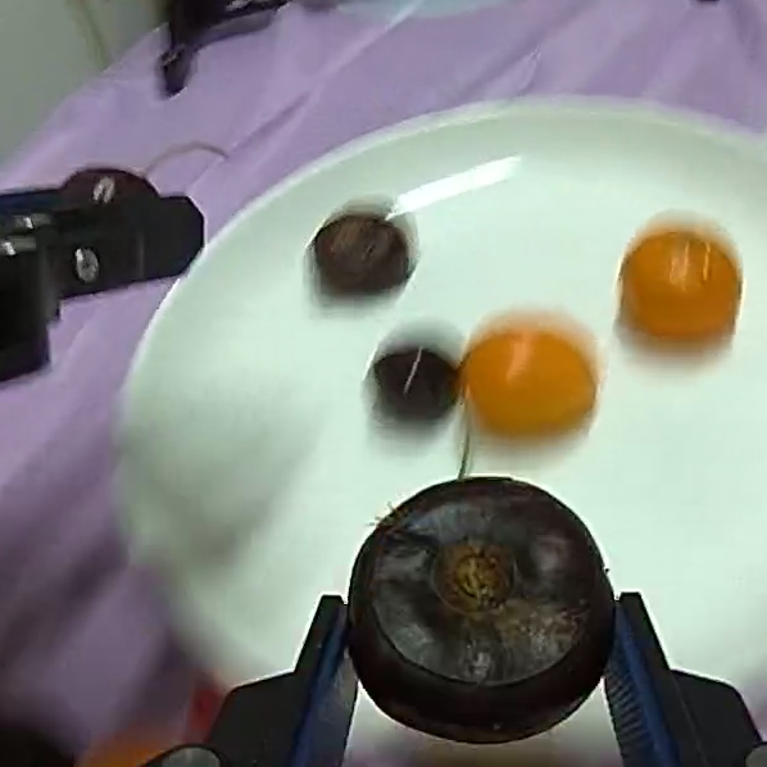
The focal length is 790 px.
Camera distance of the plate at pixel (757, 480)? Use a full sentence.
Answer:
Measured from the camera, the plate at pixel (757, 480) is 22.0 cm away.
How far apart are the dark fruit at pixel (358, 249) and the plate at pixel (757, 480) in real space, point to point? Reply in plain English.
Answer:
Straight-line distance, the dark fruit at pixel (358, 249) to the plate at pixel (757, 480): 15.9 cm.
Find the true width of the orange at pixel (679, 277). Use a full sentence.
Answer:
In reality, the orange at pixel (679, 277) is 3.8 cm wide.
Guess how far the dark fruit at pixel (358, 249) is from the lens. Use a full sentence.
Answer:
The photo places the dark fruit at pixel (358, 249) at a depth of 27.8 cm.
